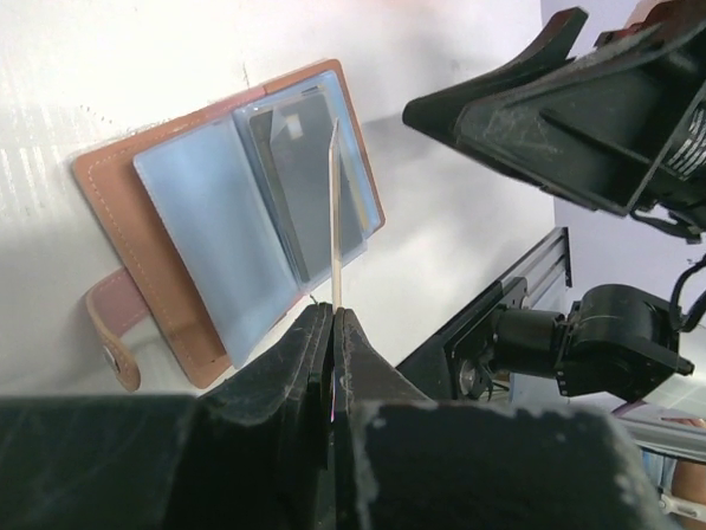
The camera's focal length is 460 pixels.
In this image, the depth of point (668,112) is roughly 188 millimeters.
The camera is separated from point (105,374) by 167 millimeters.
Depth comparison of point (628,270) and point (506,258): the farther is point (628,270).
